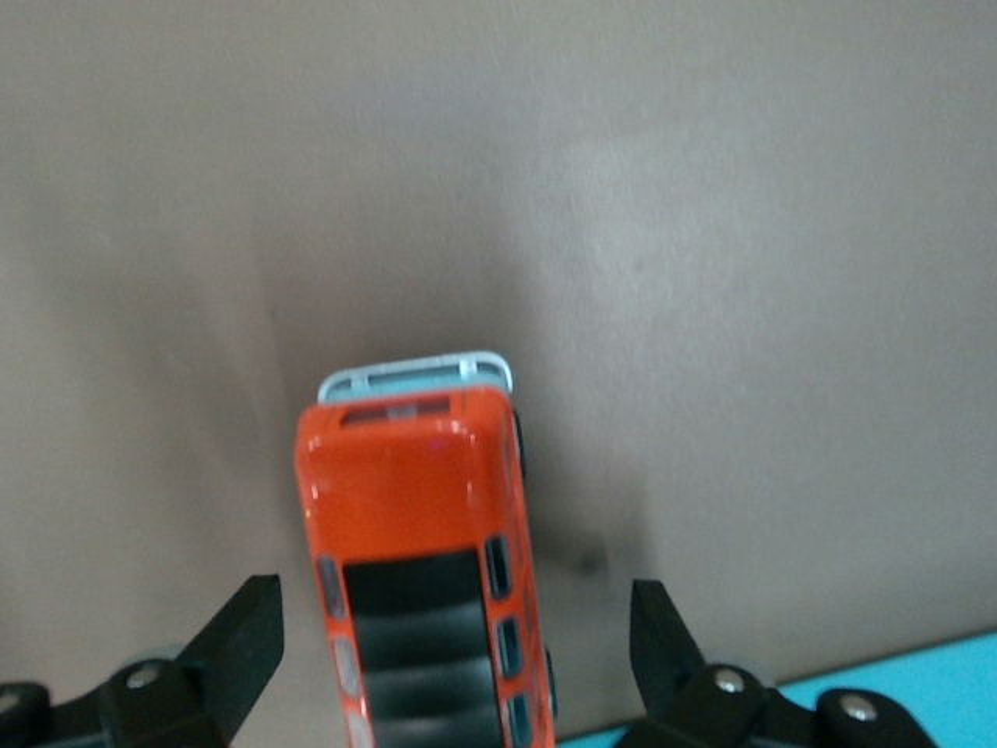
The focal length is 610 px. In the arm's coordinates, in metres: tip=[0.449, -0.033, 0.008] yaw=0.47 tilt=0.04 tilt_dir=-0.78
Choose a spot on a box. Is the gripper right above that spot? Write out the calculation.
Box: at (932, 683)
Spot straight below the gripper: (462, 595)
Offset right in the image ≈ 0.136 m
Offset up in the image ≈ -0.033 m
Image right, in the arm's axes = (cos(yaw), sin(yaw)) = (cos(0.47), sin(0.47)) = (0.892, 0.453)
Image up, in the arm's axes = (-sin(yaw), cos(yaw)) = (-0.453, 0.892)
Move = offset right * image right + offset up * image up = 0.136 * (0.892, 0.453) + (-0.033) * (-0.453, 0.892) = (0.136, 0.032) m
Target = tip + move = (0.449, -0.033) + (0.136, 0.032) = (0.585, -0.001) m
Distance to move = sqrt(0.136^2 + 0.032^2) = 0.140 m
Lined up (within 0.02 m)? 0.140 >= 0.02, so no
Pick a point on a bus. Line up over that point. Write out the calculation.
Bus: at (424, 563)
Spot straight below the gripper: (462, 595)
Offset right in the image ≈ -0.004 m
Offset up in the image ≈ 0.029 m
Image right, in the arm's axes = (cos(yaw), sin(yaw)) = (cos(0.47), sin(0.47)) = (0.892, 0.453)
Image up, in the arm's axes = (-sin(yaw), cos(yaw)) = (-0.453, 0.892)
Move = offset right * image right + offset up * image up = -0.004 * (0.892, 0.453) + 0.029 * (-0.453, 0.892) = (-0.017, 0.024) m
Target = tip + move = (0.449, -0.033) + (-0.017, 0.024) = (0.432, -0.009) m
Distance to move = sqrt((-0.017)^2 + 0.024^2) = 0.029 m
Lined up before the move (within 0.02 m)? 0.029 >= 0.02, so no
